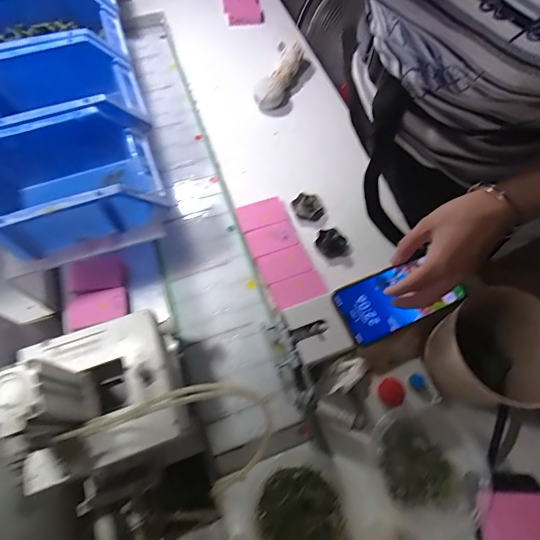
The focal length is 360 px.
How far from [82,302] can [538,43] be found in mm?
495

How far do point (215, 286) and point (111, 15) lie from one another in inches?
16.96

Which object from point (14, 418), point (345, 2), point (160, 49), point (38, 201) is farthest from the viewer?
point (345, 2)

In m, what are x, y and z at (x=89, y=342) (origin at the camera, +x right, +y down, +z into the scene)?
(-0.179, 0.071, 0.365)

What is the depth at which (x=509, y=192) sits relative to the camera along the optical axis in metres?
0.32

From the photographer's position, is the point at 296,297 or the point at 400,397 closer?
the point at 400,397

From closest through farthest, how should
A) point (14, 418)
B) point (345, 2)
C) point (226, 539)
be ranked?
point (14, 418)
point (226, 539)
point (345, 2)

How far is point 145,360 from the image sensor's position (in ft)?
1.16

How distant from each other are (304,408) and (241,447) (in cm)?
8.7

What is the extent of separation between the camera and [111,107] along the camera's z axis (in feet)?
1.34

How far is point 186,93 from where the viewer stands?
2.180 feet

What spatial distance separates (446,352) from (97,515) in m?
0.40

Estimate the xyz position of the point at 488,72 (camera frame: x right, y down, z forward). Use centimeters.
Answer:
(11.8, -10.6, 19.2)

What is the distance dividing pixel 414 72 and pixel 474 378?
0.28 metres

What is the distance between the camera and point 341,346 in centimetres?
42.8

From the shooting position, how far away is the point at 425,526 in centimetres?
37.5

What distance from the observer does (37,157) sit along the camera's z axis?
0.41 metres

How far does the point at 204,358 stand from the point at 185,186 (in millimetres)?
274

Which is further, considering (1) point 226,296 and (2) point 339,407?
(1) point 226,296

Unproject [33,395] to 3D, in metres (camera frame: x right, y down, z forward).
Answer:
(-0.174, 0.092, 0.271)

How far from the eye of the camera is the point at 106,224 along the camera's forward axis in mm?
383

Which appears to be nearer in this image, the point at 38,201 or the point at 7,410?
the point at 7,410

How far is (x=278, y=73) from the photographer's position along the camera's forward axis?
0.65 m
